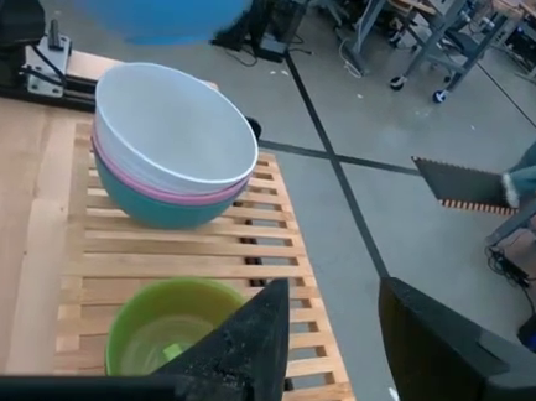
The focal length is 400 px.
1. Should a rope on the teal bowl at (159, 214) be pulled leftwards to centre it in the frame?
No.
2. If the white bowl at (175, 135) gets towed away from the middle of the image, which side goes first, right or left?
Left.
